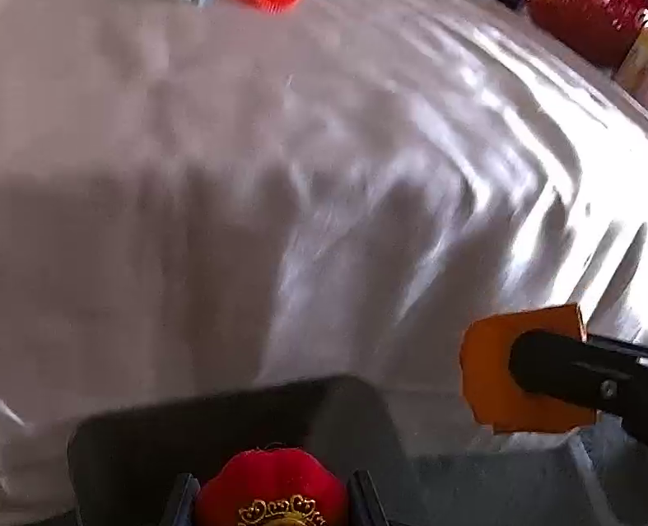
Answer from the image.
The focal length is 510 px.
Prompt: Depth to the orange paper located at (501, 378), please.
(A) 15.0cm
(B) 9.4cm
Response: A

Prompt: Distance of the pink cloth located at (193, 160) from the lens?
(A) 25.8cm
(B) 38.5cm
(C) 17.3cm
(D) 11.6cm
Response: C

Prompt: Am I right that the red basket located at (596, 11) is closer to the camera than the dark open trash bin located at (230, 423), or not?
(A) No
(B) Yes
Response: A

